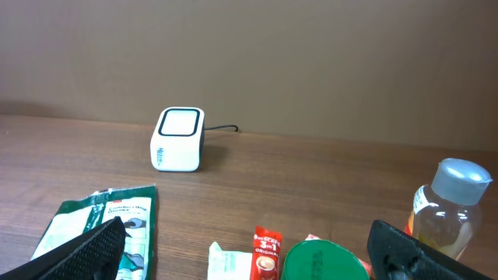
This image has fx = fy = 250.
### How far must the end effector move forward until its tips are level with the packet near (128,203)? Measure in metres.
0.214

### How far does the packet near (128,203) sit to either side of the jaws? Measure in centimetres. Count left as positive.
+16.9

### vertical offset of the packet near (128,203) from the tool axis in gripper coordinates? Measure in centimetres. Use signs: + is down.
+16.0

